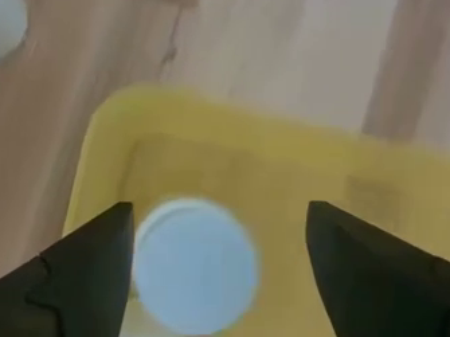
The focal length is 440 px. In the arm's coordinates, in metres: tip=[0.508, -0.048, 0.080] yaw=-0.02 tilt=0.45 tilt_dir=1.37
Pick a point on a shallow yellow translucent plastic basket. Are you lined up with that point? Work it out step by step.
Shallow yellow translucent plastic basket: at (173, 145)
Going straight down, the gripper lands at: (211, 211)
Gap right in the image ≈ -0.006 m
Gap up in the image ≈ 0.025 m
Image right, in the arm's axes = (cos(yaw), sin(yaw)) = (cos(-0.02), sin(-0.02)) = (1.000, -0.020)
Image up, in the arm's axes = (-sin(yaw), cos(yaw)) = (0.020, 1.000)
Move = gap right × image right + gap up × image up = -0.006 × (1.000, -0.020) + 0.025 × (0.020, 1.000) = (-0.005, 0.025) m
New position = tip + move = (0.508, -0.048) + (-0.005, 0.025) = (0.503, -0.023) m
Distance to move = √((-0.005)² + 0.025²) = 0.025 m
Lined up (within 0.02 m)? 0.025 ≥ 0.02, so no
